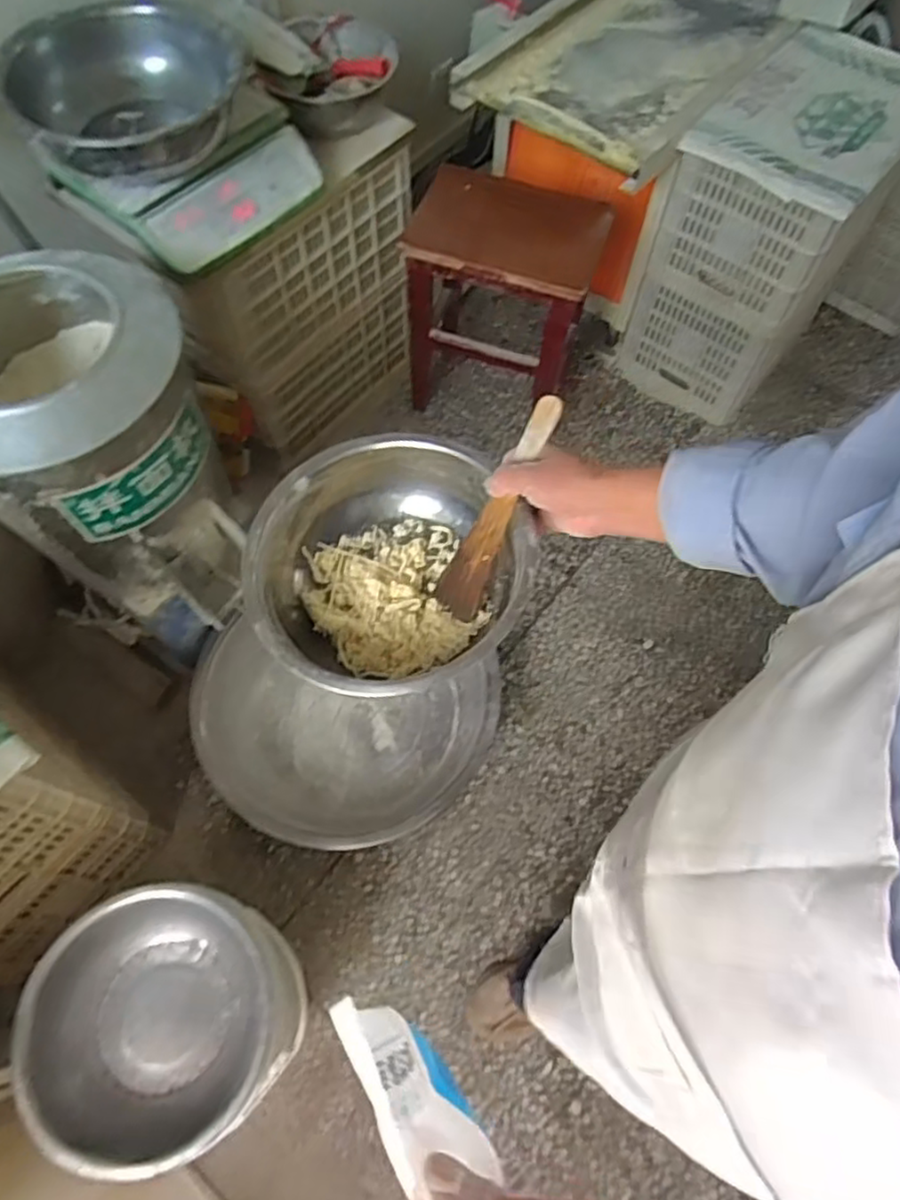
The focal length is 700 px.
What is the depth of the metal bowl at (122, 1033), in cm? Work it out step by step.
Edges: (142, 887), (140, 1180)
Physical size: about 37.1 cm
Size in the image = sqrt((142 - 140)^2 + (1180 - 887)^2) = 293 px
Depth = focal length * physical size / size in the image = 700 * 37.1 / 293 = 88.6 cm
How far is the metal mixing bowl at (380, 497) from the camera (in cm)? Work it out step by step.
Edges: (241, 566), (538, 566)
Physical size: about 25.9 cm
Size in the image = 538 - 241 = 297 px
Depth = focal length * physical size / size in the image = 700 * 25.9 / 297 = 61.0 cm
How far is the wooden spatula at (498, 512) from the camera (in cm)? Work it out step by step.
Edges: (547, 394), (453, 617)
Physical size: about 20.8 cm
Size in the image = sqrt((547 - 453)^2 + (617 - 394)^2) = 242 px
Depth = focal length * physical size / size in the image = 700 * 20.8 / 242 = 60.2 cm
